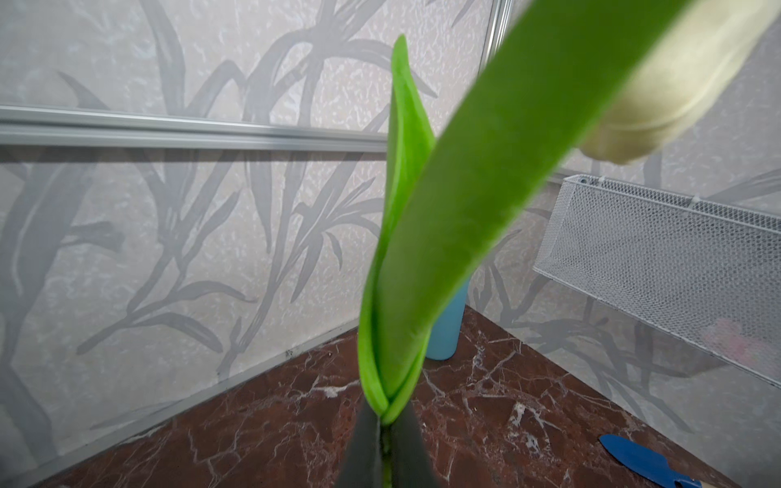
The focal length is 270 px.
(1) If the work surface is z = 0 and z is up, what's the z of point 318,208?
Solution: 10.2 inches.
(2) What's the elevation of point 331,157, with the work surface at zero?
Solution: 13.7 inches.
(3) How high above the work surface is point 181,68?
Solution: 17.4 inches.
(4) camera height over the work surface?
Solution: 17.1 inches.
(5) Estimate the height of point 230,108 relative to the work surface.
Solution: 16.1 inches.
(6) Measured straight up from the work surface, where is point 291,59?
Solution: 18.7 inches.
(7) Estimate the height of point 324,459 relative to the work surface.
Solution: 0.0 inches.
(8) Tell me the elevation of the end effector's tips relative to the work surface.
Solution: 13.8 inches.
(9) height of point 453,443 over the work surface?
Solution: 0.0 inches.
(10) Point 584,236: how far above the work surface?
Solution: 10.3 inches.
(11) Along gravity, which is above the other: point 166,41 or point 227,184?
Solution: Point 166,41.
